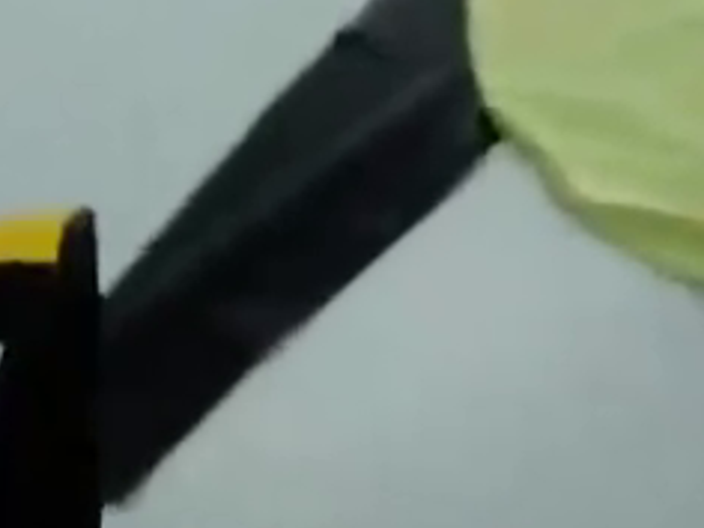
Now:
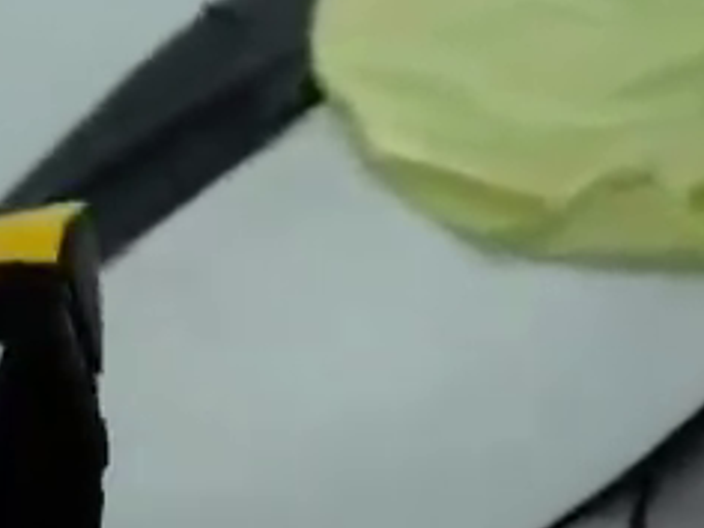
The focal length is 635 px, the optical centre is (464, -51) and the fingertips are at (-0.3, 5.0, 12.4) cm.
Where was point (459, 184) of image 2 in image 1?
[672, 225]
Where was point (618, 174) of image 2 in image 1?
out of view
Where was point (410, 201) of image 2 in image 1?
[620, 246]
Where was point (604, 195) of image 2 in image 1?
out of view
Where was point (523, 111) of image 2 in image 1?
out of view
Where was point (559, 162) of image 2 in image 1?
out of view
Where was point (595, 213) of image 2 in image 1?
out of view
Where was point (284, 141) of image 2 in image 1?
[468, 183]
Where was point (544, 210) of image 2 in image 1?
out of view
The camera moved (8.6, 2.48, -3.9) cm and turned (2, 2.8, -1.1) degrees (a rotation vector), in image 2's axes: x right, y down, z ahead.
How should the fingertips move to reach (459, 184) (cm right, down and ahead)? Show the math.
Same point in image 1: (672, 225)
Lens distortion: too large to triangulate
Estimated depth: about 31.0 cm
Right of the camera: about -0.2 cm
Down from the camera: about 12.1 cm
Offset = (right, down, depth) - fingertips = (-0.2, 12.1, 31.0) - (-0.3, 5.0, 12.4) = (0.1, 7.1, 18.6) cm
Between the fingers? no
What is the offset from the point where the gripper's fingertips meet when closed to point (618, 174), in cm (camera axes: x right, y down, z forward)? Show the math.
Same point in image 1: out of view, so can't triangulate
Estimated depth: about 29.6 cm
Right of the camera: about 7.7 cm
Down from the camera: about 11.3 cm
Offset = (right, down, depth) - fingertips = (7.7, 11.3, 29.6) - (-0.3, 5.0, 12.4) = (8.0, 6.3, 17.2) cm
Between the fingers? no
